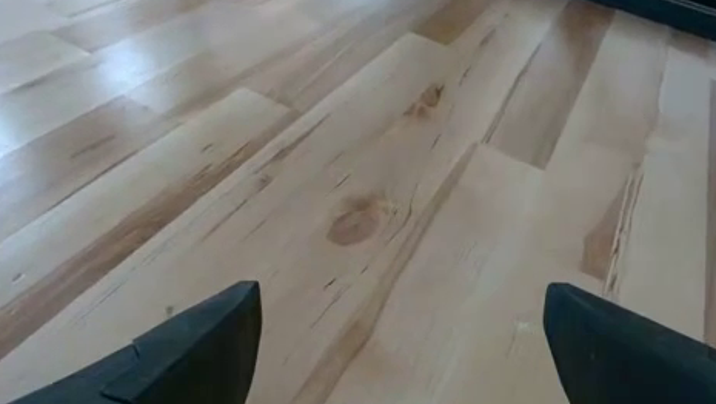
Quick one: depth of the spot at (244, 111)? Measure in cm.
28.2 cm
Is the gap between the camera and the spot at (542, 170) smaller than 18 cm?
no
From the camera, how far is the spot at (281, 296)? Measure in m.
0.197 m
